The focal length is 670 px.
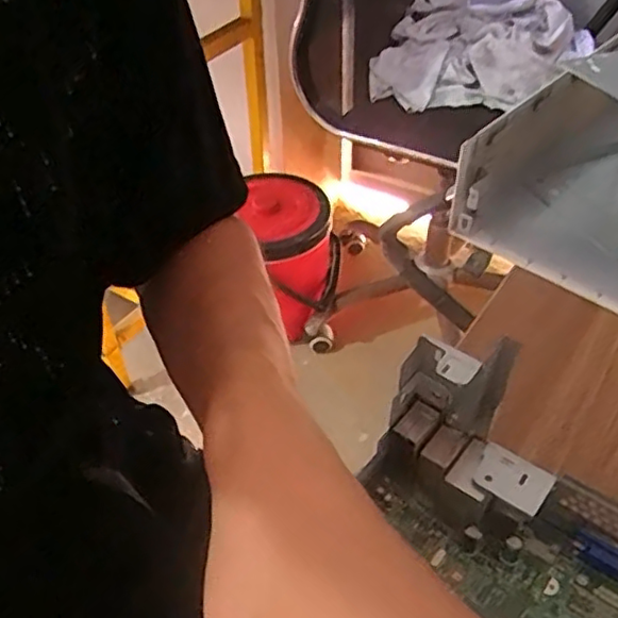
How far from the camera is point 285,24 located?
1206 mm

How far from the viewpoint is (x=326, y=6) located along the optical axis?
1.35 m

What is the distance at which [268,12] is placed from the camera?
4.019 feet

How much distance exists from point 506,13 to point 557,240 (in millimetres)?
748

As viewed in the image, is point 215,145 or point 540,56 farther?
point 540,56

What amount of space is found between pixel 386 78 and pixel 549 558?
859 millimetres

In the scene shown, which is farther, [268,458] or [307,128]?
[307,128]

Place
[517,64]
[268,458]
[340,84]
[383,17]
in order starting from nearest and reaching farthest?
1. [268,458]
2. [517,64]
3. [383,17]
4. [340,84]

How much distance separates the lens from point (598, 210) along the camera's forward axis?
479 millimetres

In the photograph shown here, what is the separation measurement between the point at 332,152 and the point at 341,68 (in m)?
0.21

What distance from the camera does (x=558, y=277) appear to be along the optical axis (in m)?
0.43

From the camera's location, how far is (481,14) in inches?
42.47

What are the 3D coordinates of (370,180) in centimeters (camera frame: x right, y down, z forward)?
(14.1, -29.3, 154.1)

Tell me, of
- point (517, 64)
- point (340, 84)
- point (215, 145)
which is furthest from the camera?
point (340, 84)

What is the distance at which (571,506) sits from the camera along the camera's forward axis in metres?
0.29

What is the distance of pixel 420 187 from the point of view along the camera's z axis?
1463 millimetres

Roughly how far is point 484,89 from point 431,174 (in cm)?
41.8

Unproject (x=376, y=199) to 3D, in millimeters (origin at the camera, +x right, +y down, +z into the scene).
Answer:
(156, -253, 1563)

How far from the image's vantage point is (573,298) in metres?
0.42

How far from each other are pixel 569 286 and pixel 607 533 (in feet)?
0.60

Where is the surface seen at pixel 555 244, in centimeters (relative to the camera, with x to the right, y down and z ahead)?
(16.7, -4.4, 45.5)

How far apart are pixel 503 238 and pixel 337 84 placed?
1.07 meters

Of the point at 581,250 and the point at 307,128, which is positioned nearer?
the point at 581,250
